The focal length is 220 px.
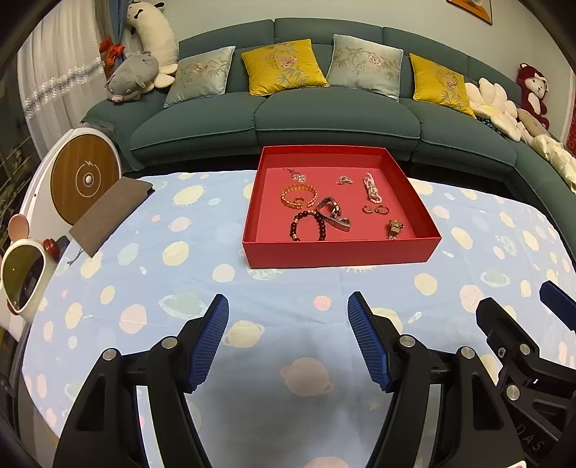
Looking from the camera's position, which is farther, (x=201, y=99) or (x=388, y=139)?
(x=201, y=99)

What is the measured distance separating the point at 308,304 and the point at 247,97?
41.59 inches

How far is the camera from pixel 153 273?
27.2cm

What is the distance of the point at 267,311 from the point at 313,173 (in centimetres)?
27.4

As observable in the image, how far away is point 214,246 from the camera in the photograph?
11.85 inches

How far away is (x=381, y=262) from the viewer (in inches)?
10.24

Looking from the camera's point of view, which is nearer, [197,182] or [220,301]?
[220,301]

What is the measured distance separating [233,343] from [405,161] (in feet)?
3.558

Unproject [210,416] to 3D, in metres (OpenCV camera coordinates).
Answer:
(-0.076, 0.169, 0.157)

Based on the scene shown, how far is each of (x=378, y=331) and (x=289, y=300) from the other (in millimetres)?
168

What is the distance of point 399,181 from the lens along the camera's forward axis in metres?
0.335

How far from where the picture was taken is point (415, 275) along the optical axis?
251mm

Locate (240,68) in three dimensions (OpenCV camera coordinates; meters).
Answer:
(-0.289, -1.027, 1.002)

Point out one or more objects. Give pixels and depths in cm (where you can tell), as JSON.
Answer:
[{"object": "grey notebook", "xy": [108, 216], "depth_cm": 34.6}, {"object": "orange bracelet", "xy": [298, 195]}, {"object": "gold watch", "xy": [394, 228], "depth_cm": 28.3}, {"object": "dark bead bracelet", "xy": [310, 224]}, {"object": "blue cloth", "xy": [288, 295], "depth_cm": 24.7}, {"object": "shallow red box", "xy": [341, 248], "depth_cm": 23.9}]

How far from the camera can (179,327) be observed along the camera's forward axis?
0.725 feet

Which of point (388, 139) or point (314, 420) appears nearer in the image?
point (314, 420)

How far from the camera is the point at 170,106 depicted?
3.295ft

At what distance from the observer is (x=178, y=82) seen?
37.96 inches
